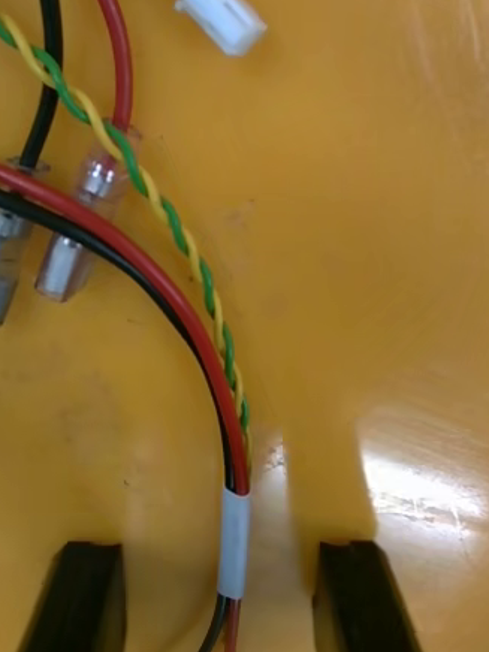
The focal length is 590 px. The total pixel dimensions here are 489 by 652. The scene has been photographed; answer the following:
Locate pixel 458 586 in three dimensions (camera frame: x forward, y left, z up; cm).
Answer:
(11.3, -3.9, -4.7)

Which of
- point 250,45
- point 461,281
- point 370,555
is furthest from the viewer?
point 370,555

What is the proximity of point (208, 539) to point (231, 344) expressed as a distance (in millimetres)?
40

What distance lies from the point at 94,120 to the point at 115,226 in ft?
0.04

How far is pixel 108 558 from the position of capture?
0.10 m

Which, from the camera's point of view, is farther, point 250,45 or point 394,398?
point 394,398

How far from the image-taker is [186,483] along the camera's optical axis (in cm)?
9.6

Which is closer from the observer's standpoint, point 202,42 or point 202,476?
point 202,42

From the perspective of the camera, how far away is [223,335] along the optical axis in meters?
0.08

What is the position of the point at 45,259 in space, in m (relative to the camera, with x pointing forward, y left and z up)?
(0.069, 0.024, 0.008)

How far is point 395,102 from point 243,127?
0.02 meters

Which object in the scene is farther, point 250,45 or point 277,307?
point 277,307

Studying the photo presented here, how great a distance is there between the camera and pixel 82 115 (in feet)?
0.21

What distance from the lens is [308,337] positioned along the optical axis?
0.08 meters

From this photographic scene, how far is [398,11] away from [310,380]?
0.05m

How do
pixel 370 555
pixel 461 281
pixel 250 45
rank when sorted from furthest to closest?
pixel 370 555 > pixel 461 281 > pixel 250 45

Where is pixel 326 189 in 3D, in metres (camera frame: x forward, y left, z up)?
(0.073, -0.010, 0.017)

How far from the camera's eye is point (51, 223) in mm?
67

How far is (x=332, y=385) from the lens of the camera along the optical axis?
88 mm

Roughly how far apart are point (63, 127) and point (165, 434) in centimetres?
4.7

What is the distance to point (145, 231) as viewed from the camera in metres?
0.07

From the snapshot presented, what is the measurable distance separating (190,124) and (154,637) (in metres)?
0.10

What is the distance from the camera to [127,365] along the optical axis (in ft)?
0.28
